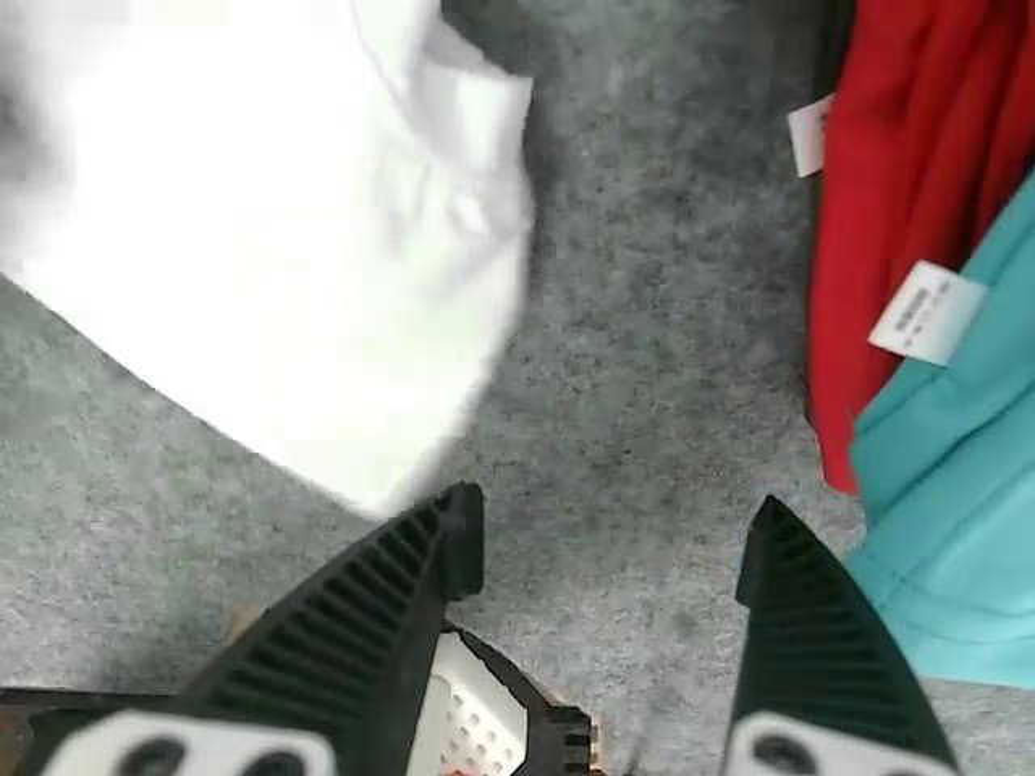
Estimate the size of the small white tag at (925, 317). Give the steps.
True size ~ 1.4 cm
Edges: (906, 356), (949, 270)
Apparent size = sqrt((949 - 906)**2 + (356 - 270)**2) = 96 px
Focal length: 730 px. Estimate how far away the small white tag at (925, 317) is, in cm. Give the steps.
Depth = focal length * true size / apparent size = 730 * 1.4 / 96 = 10.6 cm
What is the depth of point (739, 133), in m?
0.17
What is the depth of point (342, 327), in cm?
19.6
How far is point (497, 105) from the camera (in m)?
0.17
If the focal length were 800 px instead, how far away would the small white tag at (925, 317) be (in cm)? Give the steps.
Depth = focal length * true size / apparent size = 800 * 1.4 / 96 = 11.7 cm
